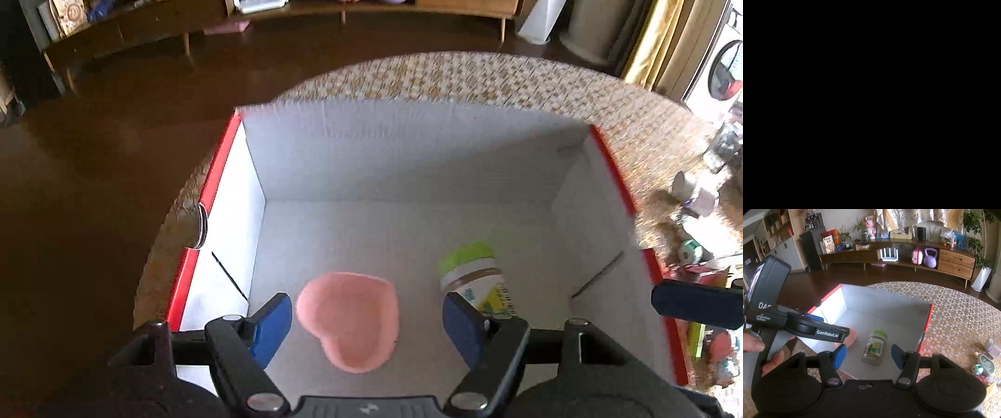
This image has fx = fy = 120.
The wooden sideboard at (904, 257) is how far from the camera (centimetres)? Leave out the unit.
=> 161.1
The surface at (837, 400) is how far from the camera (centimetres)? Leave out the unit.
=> 4.3
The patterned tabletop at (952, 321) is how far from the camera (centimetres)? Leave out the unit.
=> 32.9
